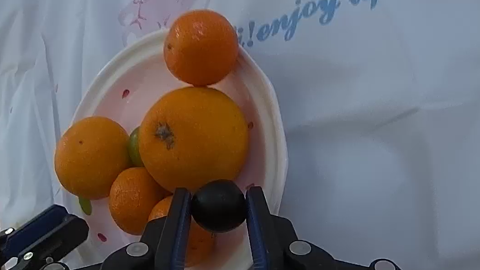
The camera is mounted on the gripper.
The small orange at 202,44 — depth in millimeters? Answer in JSON. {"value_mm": 141}
How wide do my fingers need to spread to hold the small orange at 202,44 in millimeters? Answer in JSON. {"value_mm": 41}
What is the distance between the camera and the cloth at 428,59 in millimeters? Answer in JSON. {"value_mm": 114}
